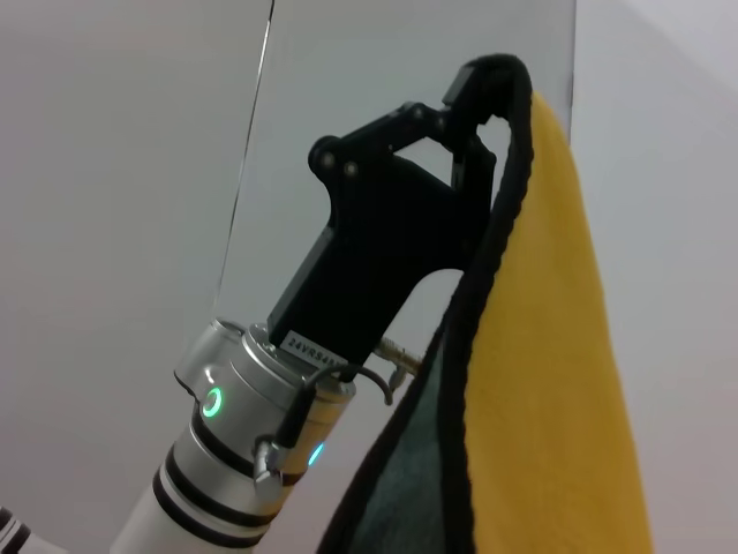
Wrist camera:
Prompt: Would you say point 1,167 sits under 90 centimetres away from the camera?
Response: Yes

